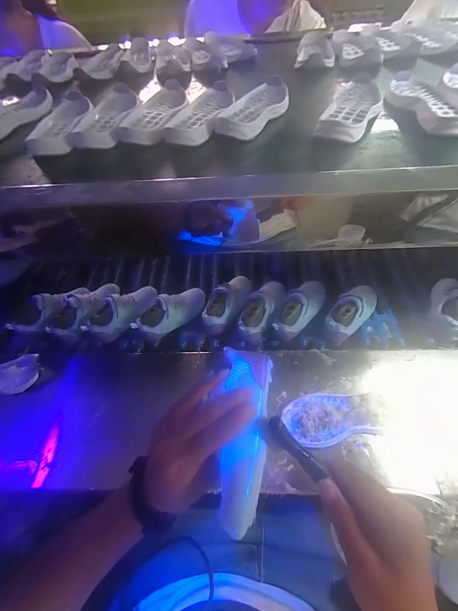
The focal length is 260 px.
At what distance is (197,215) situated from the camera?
538 millimetres

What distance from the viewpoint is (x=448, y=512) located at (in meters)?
0.38

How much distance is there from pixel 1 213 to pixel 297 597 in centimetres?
112.3

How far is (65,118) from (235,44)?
0.46 metres

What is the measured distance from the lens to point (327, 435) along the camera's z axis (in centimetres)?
43.3

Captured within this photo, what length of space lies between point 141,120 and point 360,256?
59.1cm

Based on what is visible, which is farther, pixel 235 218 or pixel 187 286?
pixel 187 286

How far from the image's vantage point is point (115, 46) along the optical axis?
61.3cm

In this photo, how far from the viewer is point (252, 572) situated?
0.40 m

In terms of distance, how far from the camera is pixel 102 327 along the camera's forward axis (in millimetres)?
585

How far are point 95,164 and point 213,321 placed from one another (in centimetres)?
35.3

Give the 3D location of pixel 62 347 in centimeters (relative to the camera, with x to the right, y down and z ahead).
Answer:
(-42.3, 10.5, 64.9)

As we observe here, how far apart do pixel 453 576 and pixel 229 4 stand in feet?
5.17

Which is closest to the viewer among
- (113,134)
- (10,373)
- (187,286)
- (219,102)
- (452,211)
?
(113,134)

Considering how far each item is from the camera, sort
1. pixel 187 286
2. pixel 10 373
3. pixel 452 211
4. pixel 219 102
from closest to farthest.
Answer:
pixel 219 102, pixel 10 373, pixel 187 286, pixel 452 211

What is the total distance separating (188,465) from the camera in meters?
0.24

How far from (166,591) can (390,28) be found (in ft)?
3.82

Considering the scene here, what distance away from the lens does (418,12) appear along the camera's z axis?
3.103ft

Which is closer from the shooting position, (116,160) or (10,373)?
(116,160)

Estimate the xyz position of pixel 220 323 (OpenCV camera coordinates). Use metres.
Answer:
(-0.019, 0.040, 0.574)

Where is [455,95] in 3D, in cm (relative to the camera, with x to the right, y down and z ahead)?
(33.6, -31.2, 37.9)

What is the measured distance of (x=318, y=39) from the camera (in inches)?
22.32
